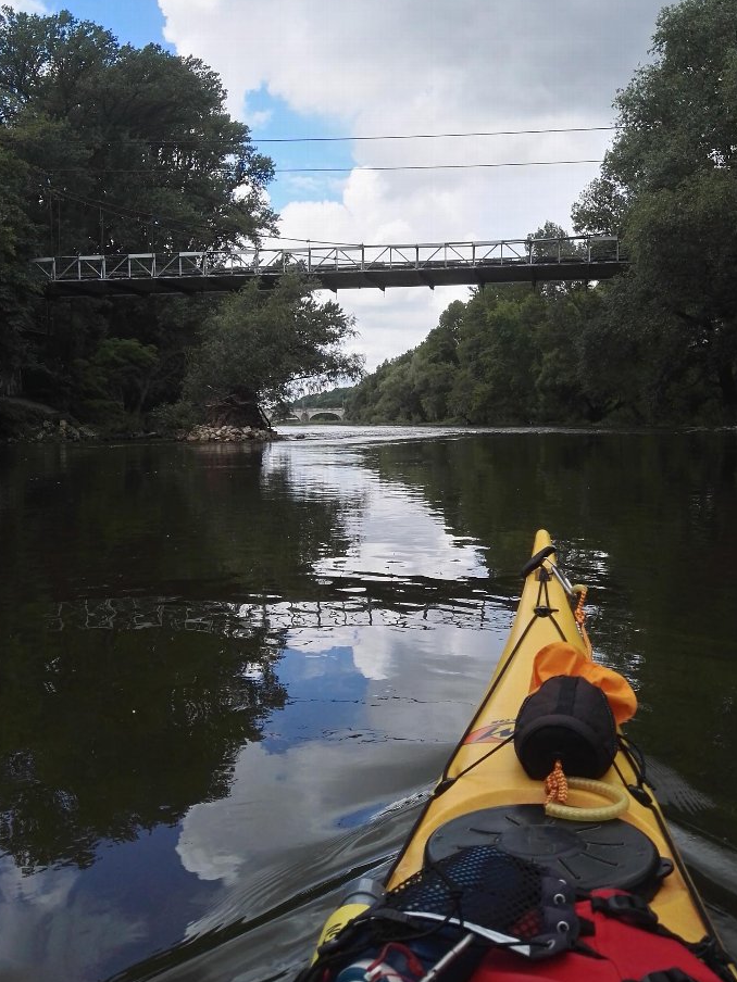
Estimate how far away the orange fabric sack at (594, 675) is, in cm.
241.2
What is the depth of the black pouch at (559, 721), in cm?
208.4
